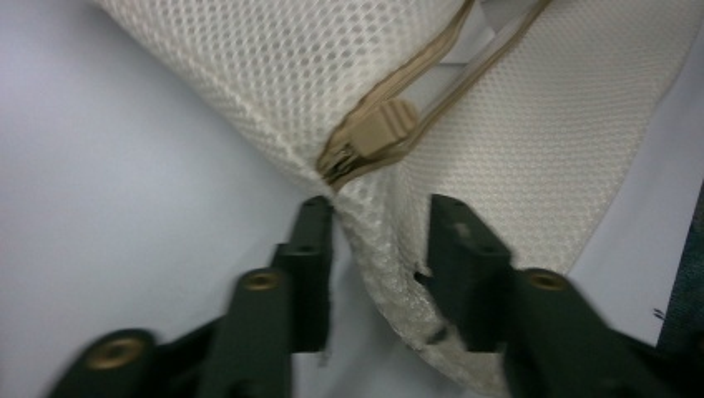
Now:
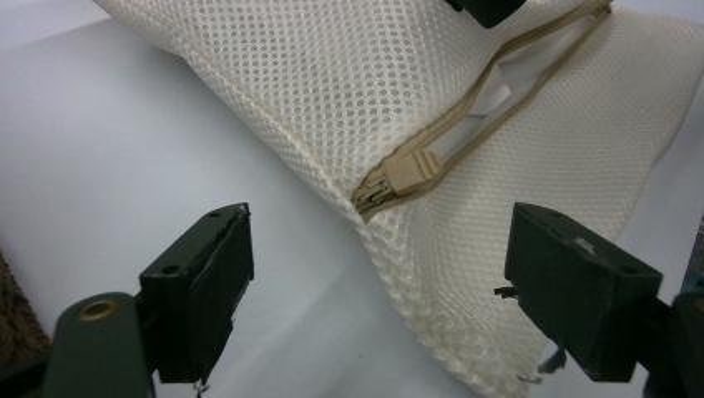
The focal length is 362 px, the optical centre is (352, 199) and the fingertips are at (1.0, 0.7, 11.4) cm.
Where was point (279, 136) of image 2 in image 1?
[227, 99]
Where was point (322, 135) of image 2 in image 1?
[275, 92]
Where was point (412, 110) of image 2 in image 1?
[380, 48]
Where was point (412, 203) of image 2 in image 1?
[388, 168]
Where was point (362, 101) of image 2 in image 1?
[318, 45]
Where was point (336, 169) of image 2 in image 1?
[294, 134]
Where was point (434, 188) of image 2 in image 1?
[411, 150]
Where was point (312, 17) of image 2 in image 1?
out of view
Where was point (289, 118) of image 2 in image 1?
[235, 75]
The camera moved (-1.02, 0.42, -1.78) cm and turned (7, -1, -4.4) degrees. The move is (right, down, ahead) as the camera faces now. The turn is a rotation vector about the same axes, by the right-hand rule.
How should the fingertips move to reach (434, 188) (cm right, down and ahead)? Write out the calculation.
In image 1: (411, 150)
Lens distortion: small
With the camera's turn undone = (411, 150) rotated by (-7, 1, 4.4) degrees = (419, 199)
Disparity in x = 419 - 434 = -15 px
Pixels from centre = 419 - 352 = 67 px
Depth = (focal length · move right - pixels from centre · move ahead) / disparity = (362 · (-1.02) - 67 · (-1.78)) / (-15) = (-369.24 - (-119.26)) / (-15) = -249.98 / (-15) = 16.7 cm
Right of the camera = (x - centre x) · depth / focal length = (434 - 352) · 16.7 / 362 = 3.8 cm
Down from the camera = (y - centre y) · depth / focal length = (188 - 199) · 16.7 / 362 = -0.5 cm
Offset = (right, down, depth) - fingertips = (3.8, -0.5, 16.7) - (1.0, 0.7, 11.4) = (2.8, -1.2, 5.3) cm
Between the fingers? no
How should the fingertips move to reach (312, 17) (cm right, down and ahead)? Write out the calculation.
In image 1: out of view, so can't triangulate
Depth by eye ≈ 15.1 cm
Right of the camera = (x - centre x) · depth / focal length = (312 - 352) · 15.1 / 362 = -1.7 cm
Down from the camera = (y - centre y) · depth / focal length = (17 - 199) · 15.1 / 362 = -7.6 cm
Offset = (right, down, depth) - fingertips = (-1.7, -7.6, 15.1) - (1.0, 0.7, 11.4) = (-2.7, -8.3, 3.7) cm
Between the fingers? no
